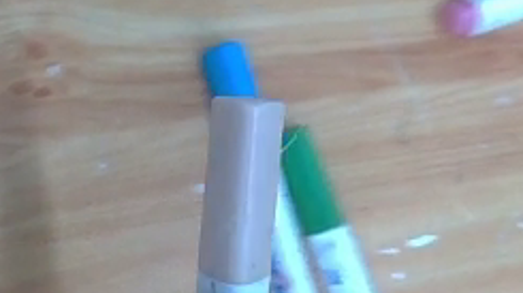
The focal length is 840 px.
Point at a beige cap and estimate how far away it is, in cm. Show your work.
Pixel: (246, 127)
Opposite edges: (233, 283), (248, 98)
Size in pixels = √((248 − 233)² + (283 − 98)²) = 186 px
True size ≈ 3.0 cm
Distance from the camera = focal length × true size / size in pixels = 840 × 3.0 / 186 = 13.5 cm
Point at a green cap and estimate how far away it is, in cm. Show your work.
Pixel: (312, 193)
Opposite edges: (289, 132), (325, 230)
Size in pixels = √((325 − 289)² + (230 − 132)²) = 104 px
True size ≈ 3.0 cm
Distance from the camera = focal length × true size / size in pixels = 840 × 3.0 / 104 = 24.2 cm
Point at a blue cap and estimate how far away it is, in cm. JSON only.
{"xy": [227, 69], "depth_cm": 23.0}
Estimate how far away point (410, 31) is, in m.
0.257
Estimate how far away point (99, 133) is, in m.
0.228
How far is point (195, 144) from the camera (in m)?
0.235
